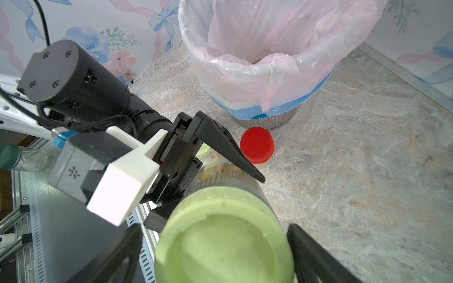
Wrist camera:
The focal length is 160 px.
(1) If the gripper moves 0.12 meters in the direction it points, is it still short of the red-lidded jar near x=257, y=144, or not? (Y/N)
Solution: Y.
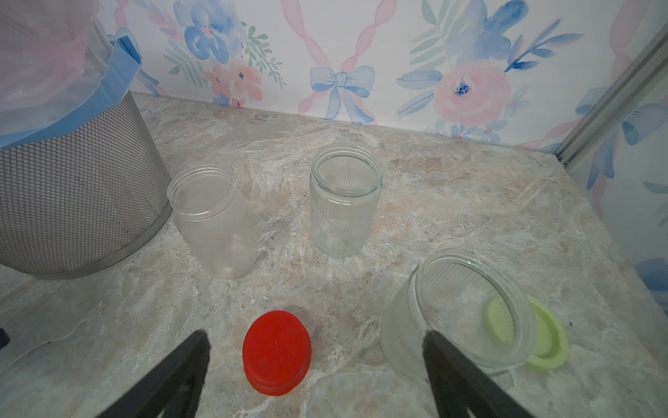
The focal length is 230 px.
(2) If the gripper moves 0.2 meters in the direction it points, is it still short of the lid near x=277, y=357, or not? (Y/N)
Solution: N.
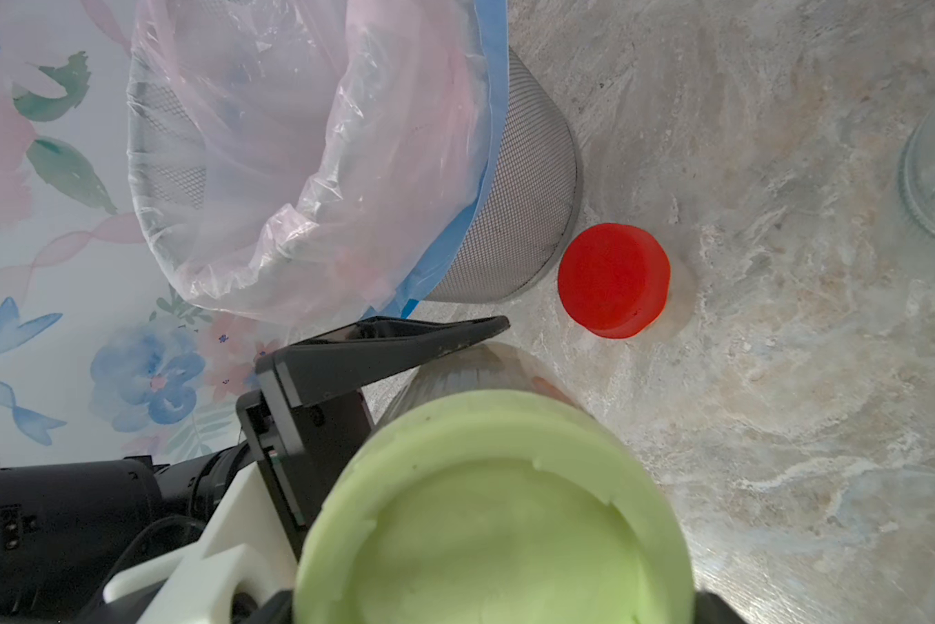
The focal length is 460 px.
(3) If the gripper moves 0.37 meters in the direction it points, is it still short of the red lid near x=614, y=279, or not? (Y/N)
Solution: N.
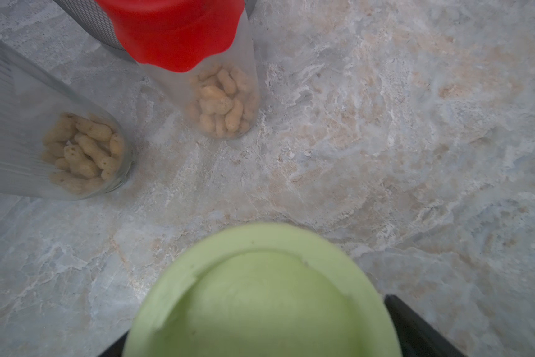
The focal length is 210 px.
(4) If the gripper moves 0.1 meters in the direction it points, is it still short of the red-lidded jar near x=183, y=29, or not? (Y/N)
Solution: N.
